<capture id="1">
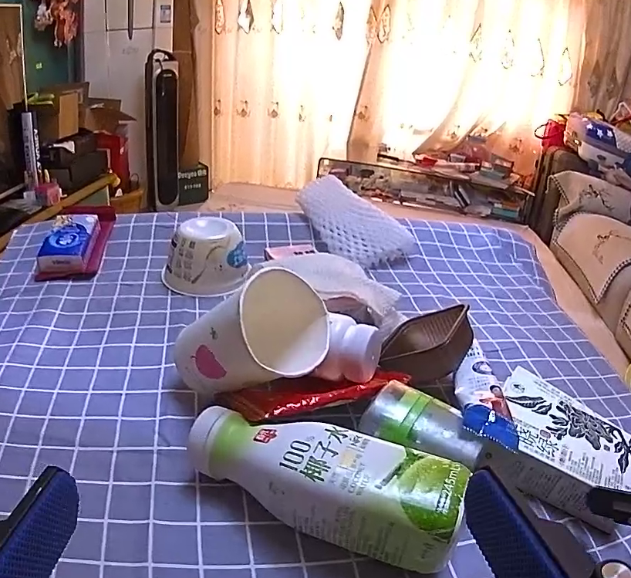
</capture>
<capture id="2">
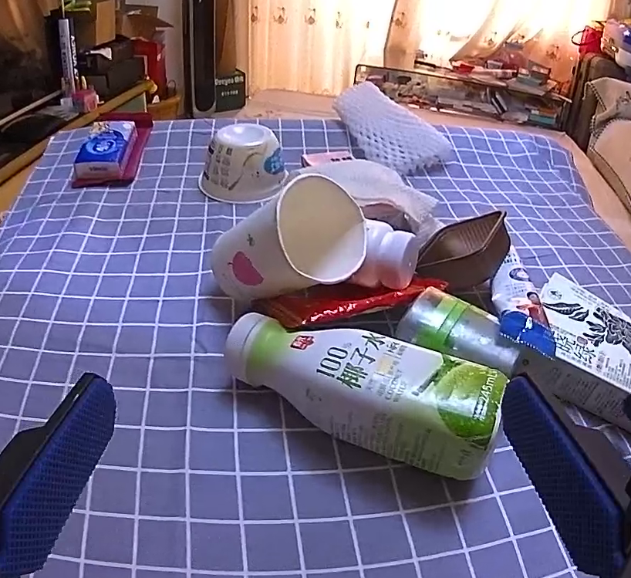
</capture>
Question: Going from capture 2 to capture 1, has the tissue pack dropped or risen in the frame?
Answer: dropped

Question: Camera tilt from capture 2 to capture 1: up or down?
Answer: up

